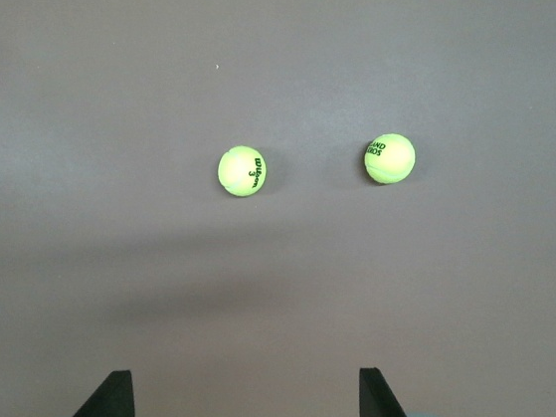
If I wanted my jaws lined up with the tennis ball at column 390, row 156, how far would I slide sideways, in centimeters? right by 17.1
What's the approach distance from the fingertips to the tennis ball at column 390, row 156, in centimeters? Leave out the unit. 36.1
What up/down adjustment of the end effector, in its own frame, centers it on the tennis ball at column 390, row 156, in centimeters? up by 12.3
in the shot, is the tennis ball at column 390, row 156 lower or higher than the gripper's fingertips higher
